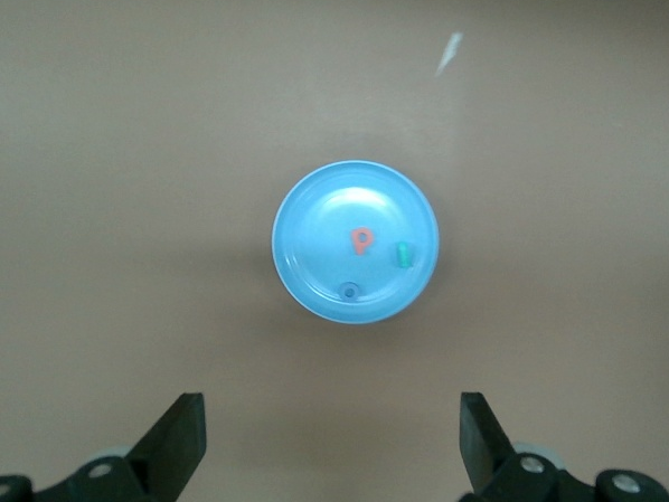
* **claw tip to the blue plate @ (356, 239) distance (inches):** 14.9
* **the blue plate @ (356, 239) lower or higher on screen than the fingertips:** higher
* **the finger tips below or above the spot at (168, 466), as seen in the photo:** above
